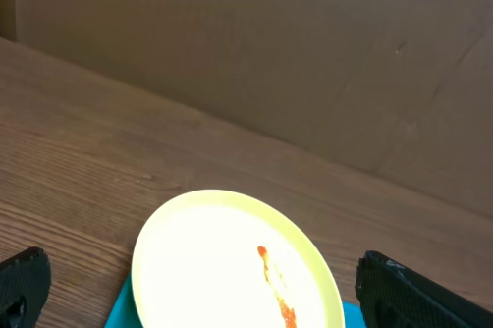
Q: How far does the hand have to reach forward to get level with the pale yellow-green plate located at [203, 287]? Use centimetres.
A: around 12.6 cm
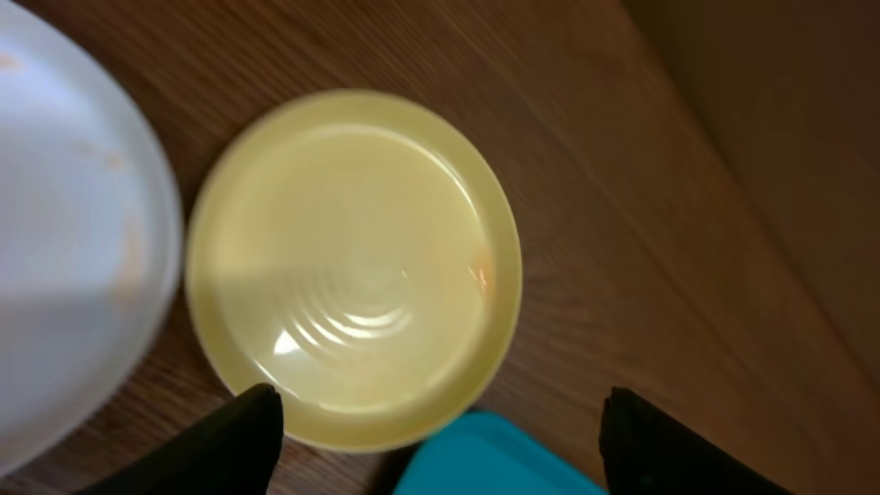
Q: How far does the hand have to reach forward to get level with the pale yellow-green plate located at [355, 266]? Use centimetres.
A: around 14.7 cm
